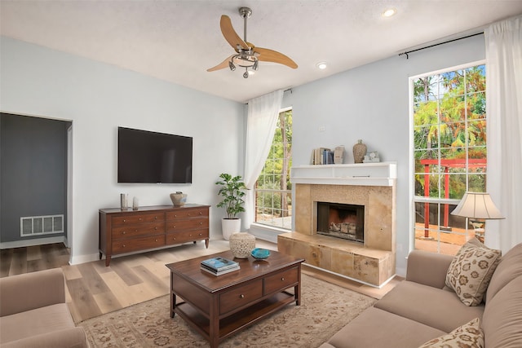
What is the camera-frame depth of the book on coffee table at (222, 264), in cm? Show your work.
Opposite edges: (203, 267), (235, 261)
True span across the view ≈ 27.4 cm
Span in pixels = √((235 - 203)² + (267 - 261)²) = 33 px
Focal length ≈ 270 px
Depth = focal length × true span / span in pixels = 270 × 27.4 / 33 = 224.2 cm
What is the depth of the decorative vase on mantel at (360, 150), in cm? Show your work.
Opposite edges: (359, 139), (359, 163)
True span across the view ≈ 33.9 cm
Span in pixels = 163 - 139 = 24 px
Depth = focal length × true span / span in pixels = 270 × 33.9 / 24 = 381.4 cm
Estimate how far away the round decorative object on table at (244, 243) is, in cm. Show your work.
Opposite edges: (229, 244), (255, 244)
True span across the view ≈ 25.1 cm
Span in pixels = 255 - 229 = 26 px
Depth = focal length × true span / span in pixels = 270 × 25.1 / 26 = 260.7 cm
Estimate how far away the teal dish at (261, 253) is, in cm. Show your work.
Opposite edges: (250, 253), (270, 253)
True span across the view ≈ 18.8 cm
Span in pixels = 270 - 250 = 20 px
Depth = focal length × true span / span in pixels = 270 × 18.8 / 20 = 253.8 cm
